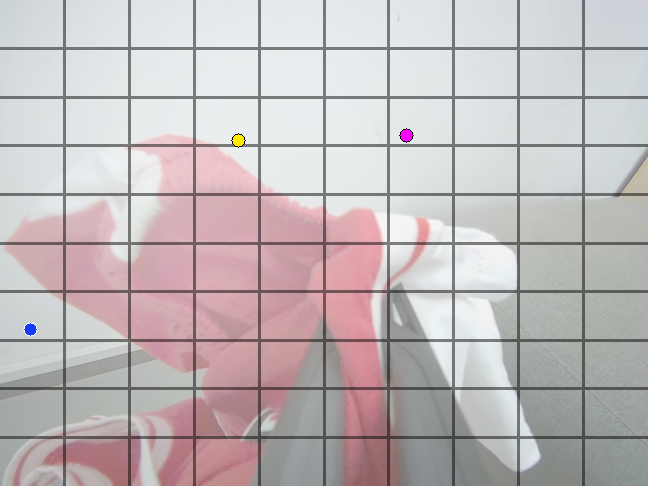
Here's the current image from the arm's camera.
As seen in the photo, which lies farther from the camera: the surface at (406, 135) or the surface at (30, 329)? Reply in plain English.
In terms of distance to the camera, between the surface at (406, 135) and the surface at (30, 329) the larger belongs to the surface at (406, 135).

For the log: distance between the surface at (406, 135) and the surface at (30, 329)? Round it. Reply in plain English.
The distance from the surface at (406, 135) to the surface at (30, 329) is 66 centimeters.

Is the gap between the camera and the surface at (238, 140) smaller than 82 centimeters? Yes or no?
Yes.

